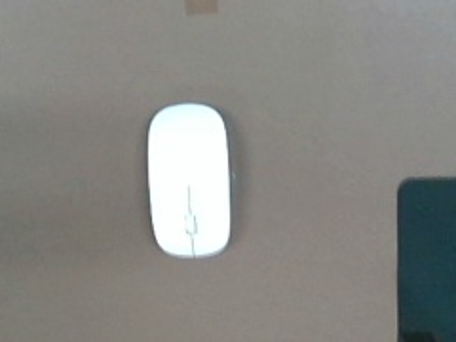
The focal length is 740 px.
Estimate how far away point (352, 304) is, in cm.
55.5
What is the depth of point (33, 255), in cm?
55.6
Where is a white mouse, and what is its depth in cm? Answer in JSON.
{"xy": [189, 137], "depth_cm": 54.1}
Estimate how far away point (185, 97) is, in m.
0.547
